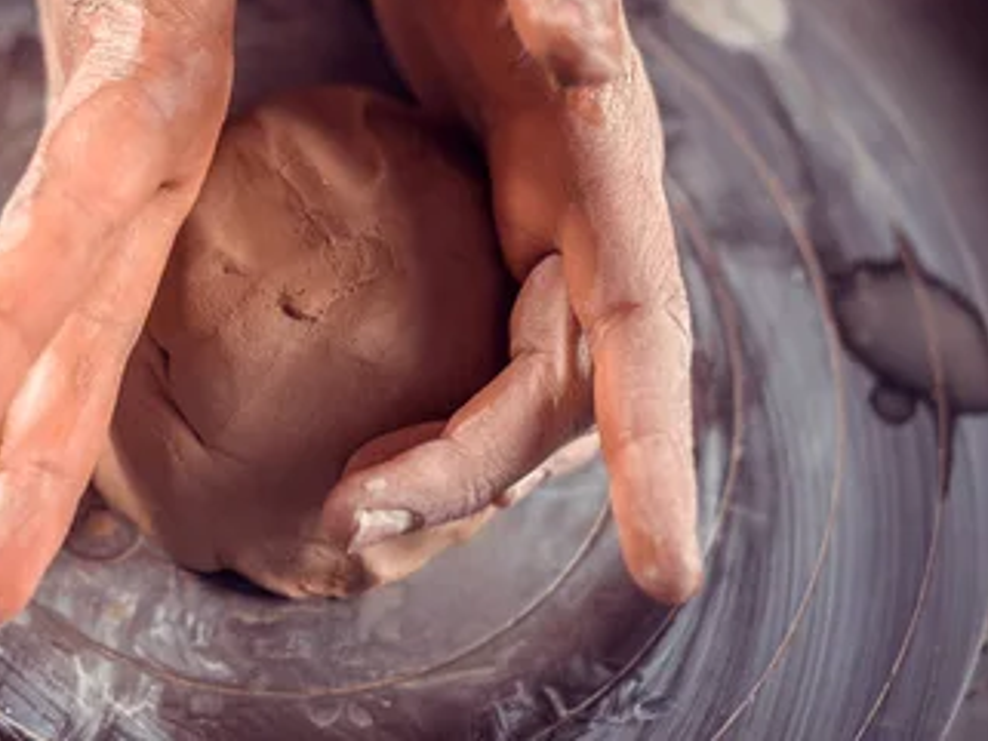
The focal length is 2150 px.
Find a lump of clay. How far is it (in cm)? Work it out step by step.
Location: (309, 336)
Endpoints: (204, 570), (407, 109)
Apparent span = √((407 − 204)² + (570 − 109)²) = 504 px
Actual span ≈ 9.5 cm
Distance = focal length × actual span / apparent span = 2150 × 9.5 / 504 = 40.5 cm
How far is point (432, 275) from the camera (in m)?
0.41
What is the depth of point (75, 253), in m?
0.35
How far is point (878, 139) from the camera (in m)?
0.48
